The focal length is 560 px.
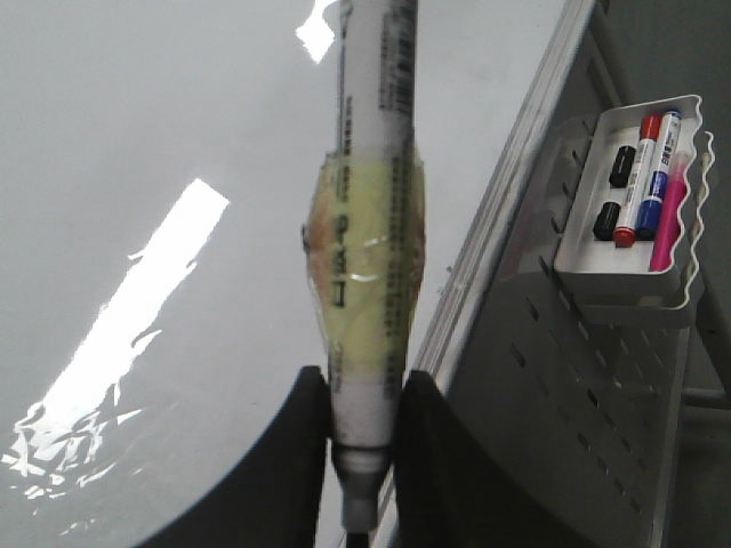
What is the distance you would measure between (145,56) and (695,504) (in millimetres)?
1047

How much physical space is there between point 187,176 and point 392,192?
216mm

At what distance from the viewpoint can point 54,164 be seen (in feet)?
0.939

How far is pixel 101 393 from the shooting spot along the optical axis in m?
0.235

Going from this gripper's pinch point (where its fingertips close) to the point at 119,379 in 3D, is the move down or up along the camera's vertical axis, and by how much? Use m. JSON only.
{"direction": "down", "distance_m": 0.021}

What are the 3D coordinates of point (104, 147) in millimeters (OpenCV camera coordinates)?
(-136, -54, 295)

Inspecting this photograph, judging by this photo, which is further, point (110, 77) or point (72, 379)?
point (110, 77)

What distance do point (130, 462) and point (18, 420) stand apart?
0.049 metres

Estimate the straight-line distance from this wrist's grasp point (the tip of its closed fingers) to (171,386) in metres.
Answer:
0.150

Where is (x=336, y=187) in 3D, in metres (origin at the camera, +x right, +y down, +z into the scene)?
(-0.006, -0.012, 0.105)

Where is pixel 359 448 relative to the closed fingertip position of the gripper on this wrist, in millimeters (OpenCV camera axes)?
(-1, 4, -9)

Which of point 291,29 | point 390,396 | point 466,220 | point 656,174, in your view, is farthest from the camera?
point 656,174

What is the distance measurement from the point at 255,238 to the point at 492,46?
0.221 m

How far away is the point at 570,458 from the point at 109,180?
41.0 cm

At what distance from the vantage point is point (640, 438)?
581 mm

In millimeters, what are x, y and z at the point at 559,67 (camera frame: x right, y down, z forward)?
(127, -120, 372)

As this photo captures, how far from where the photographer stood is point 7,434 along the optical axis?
223 mm

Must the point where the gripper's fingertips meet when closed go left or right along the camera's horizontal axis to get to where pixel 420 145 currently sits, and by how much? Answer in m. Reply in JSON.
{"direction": "right", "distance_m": 0.033}

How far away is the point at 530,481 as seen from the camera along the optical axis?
42.6 cm

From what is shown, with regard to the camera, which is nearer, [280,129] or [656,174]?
[280,129]

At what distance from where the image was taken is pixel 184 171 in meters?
0.295

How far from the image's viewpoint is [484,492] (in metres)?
0.073

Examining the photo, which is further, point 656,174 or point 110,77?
point 656,174

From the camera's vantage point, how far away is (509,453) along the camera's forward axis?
15.88 inches

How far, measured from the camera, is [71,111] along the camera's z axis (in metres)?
0.303

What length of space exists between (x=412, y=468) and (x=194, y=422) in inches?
6.56

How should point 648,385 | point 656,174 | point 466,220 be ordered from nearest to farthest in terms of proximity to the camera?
point 466,220 → point 656,174 → point 648,385
